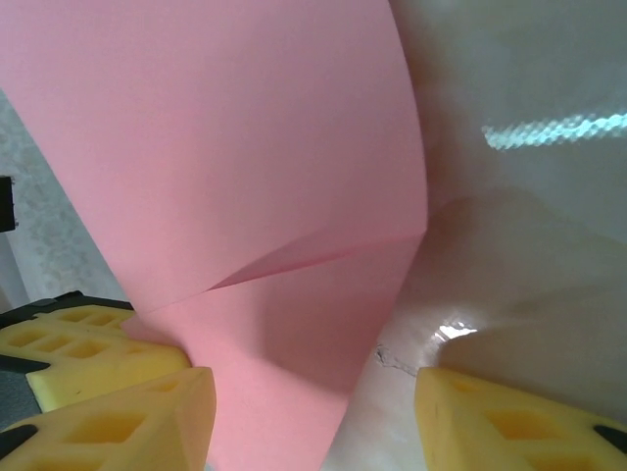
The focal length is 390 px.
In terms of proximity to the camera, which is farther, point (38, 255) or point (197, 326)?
point (38, 255)

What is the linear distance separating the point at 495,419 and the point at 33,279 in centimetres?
56.2

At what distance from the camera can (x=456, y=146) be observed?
7.5cm

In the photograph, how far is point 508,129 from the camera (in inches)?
2.68

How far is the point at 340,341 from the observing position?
10.7 centimetres

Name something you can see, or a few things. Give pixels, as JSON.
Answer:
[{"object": "curved sheet", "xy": [245, 146]}]

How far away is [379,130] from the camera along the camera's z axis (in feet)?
0.28

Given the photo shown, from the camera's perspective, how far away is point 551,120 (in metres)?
0.06

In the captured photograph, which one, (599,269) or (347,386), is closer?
(599,269)

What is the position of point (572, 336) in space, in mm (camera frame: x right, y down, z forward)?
(47, 18, 70)

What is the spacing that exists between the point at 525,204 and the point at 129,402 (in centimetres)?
8.2

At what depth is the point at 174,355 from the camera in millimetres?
126

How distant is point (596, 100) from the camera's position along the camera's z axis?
59 millimetres

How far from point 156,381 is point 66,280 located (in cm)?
33.2

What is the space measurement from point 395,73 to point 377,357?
71 mm

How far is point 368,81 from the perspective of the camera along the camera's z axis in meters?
0.08

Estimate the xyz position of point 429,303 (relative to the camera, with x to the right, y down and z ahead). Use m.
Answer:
(0.027, 0.015, 0.089)
